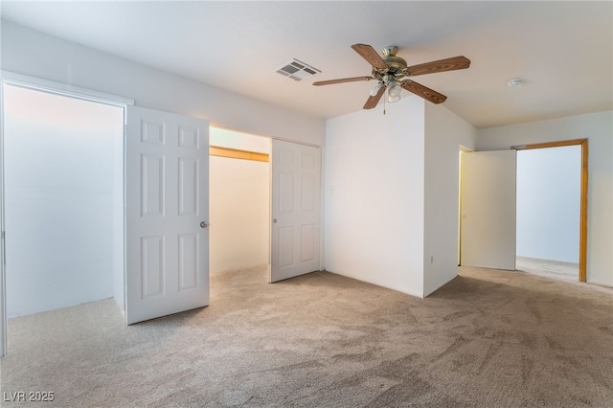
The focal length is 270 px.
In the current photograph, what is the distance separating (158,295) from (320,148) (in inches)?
126

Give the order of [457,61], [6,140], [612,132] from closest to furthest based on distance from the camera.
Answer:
[457,61] → [6,140] → [612,132]

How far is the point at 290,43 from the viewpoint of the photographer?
7.68 feet

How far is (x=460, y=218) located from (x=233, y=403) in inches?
193

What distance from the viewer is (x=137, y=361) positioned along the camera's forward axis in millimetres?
2094

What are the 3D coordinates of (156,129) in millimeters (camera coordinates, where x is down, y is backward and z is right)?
(-759, -2793, -1532)

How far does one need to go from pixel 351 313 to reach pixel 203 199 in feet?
6.92

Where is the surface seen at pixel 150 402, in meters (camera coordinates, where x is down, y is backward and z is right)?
(1.22, -1.68, -0.96)

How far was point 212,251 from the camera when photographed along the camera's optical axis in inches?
177

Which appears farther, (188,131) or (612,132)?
(612,132)

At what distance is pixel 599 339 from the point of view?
245 centimetres

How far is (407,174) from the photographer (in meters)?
3.64

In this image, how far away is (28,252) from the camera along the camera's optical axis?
2900mm

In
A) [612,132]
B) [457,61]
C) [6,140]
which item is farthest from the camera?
[612,132]

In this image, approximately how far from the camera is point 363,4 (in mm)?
1863

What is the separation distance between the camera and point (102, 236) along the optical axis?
3.36 metres

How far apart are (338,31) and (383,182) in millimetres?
2208

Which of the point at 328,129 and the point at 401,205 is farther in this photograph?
the point at 328,129

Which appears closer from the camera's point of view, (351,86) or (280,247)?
(351,86)

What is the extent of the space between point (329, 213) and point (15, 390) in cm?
386

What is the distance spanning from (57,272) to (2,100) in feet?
6.16

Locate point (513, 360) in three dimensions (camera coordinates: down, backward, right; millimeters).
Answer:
(1220, -2129, 1616)

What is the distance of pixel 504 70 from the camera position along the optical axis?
2.77 m
